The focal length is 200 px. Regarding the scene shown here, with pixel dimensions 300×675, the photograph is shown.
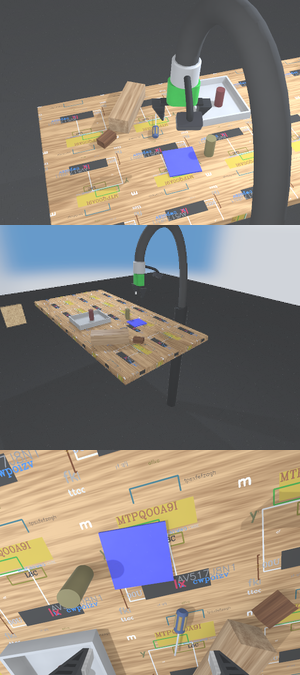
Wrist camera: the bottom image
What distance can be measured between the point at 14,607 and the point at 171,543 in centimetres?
26.5

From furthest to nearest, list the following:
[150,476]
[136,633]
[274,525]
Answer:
[136,633], [274,525], [150,476]

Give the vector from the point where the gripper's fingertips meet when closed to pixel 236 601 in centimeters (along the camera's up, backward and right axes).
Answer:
(-0.3, -18.6, 13.6)

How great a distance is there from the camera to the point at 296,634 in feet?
1.126

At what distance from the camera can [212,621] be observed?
1.078ft

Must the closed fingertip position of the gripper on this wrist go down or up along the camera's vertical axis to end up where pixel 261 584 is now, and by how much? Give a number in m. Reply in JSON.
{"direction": "up", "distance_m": 0.025}

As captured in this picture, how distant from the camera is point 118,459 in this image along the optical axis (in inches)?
8.91

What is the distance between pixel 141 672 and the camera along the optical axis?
1.248 ft

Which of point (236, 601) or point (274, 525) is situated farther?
point (236, 601)

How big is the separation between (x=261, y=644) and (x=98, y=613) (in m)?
0.253

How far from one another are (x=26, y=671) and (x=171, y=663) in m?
0.269

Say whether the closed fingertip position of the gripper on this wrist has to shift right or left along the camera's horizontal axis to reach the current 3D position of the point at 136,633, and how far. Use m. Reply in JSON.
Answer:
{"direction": "left", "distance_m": 0.024}

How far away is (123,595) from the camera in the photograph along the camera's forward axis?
305mm

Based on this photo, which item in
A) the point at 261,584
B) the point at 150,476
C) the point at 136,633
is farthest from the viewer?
the point at 136,633

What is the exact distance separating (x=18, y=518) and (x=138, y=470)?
16.4 centimetres

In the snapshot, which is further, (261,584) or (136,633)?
(136,633)

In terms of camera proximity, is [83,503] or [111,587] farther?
[111,587]

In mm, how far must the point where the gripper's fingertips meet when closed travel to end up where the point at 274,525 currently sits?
237

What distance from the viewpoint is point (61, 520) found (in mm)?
255

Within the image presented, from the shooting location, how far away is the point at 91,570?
283 mm

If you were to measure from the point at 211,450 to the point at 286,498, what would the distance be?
11.2 centimetres

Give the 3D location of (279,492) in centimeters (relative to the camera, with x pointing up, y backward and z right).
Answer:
(8.6, -24.3, 15.9)

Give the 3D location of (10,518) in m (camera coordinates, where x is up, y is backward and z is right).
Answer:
(0.056, -0.253, -0.178)

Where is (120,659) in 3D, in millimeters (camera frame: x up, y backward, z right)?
(-178, -365, -54)

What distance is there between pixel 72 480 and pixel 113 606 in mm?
186

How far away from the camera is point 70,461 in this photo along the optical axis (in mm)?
227

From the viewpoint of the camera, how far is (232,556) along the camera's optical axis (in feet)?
0.915
